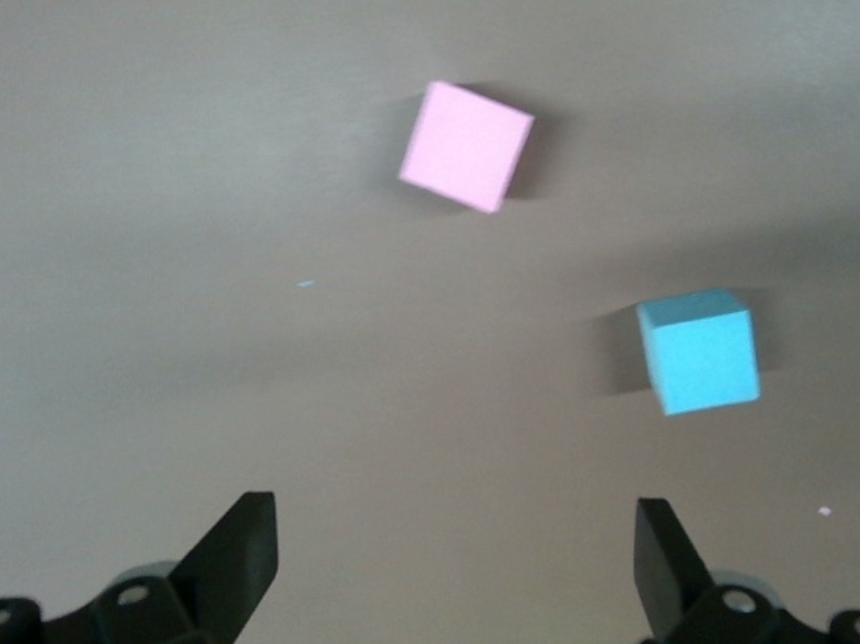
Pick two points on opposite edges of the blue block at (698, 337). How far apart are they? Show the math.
True size ≈ 7.9 cm
Edges: (690, 293), (711, 406)
Size in pixels = √((711 − 690)² + (406 − 293)²) = 115 px
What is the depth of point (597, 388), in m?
0.460
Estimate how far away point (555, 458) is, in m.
0.479
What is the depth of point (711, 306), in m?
0.396
